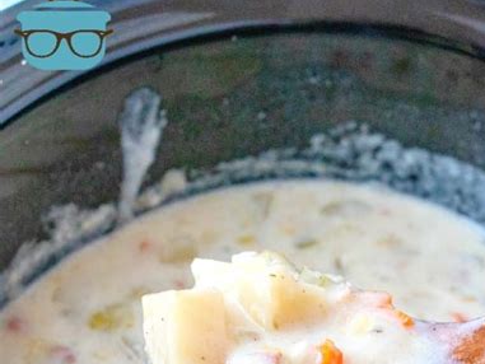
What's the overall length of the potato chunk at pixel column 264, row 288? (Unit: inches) Around 1.2 in
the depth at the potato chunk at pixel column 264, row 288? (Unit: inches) Around 14.8 in
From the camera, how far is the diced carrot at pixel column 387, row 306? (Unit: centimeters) Around 38.2 cm
